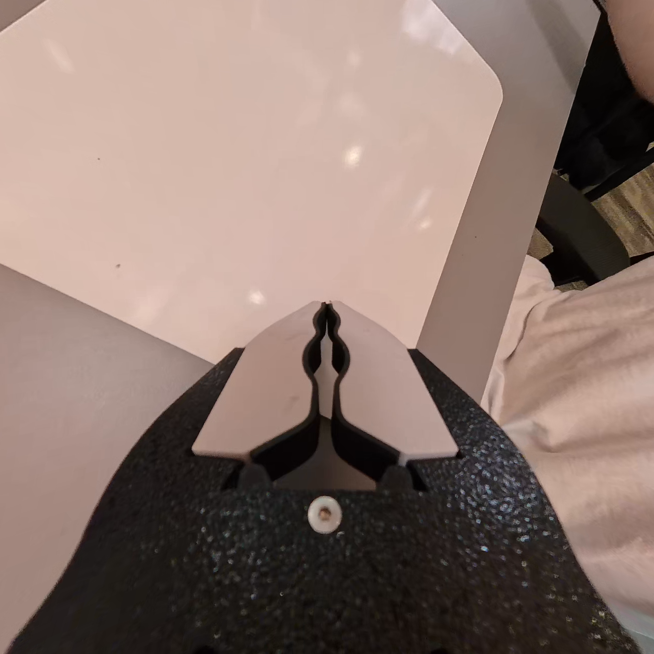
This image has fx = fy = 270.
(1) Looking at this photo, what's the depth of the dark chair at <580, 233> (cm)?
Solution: Around 36.0cm.
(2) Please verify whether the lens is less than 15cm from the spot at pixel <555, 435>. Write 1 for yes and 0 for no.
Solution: 0
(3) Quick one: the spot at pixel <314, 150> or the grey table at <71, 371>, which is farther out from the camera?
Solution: The spot at pixel <314, 150>.
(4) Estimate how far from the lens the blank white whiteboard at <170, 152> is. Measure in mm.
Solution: Around 129mm.
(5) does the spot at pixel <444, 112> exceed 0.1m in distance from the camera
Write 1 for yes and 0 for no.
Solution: 1
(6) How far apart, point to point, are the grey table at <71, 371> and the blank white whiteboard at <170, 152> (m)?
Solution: Around 0.105m.
